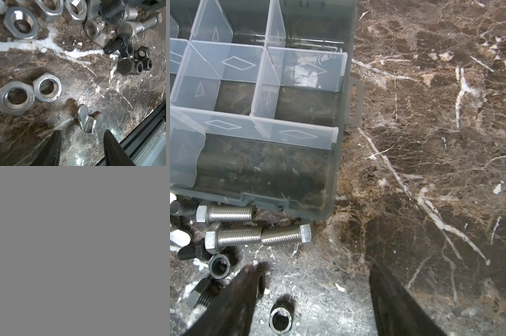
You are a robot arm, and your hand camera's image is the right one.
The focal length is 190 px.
[INFO] gripper translation to the dark nut at <280, 319>: 0.030m to the left, 0.106m down, 0.033m forward
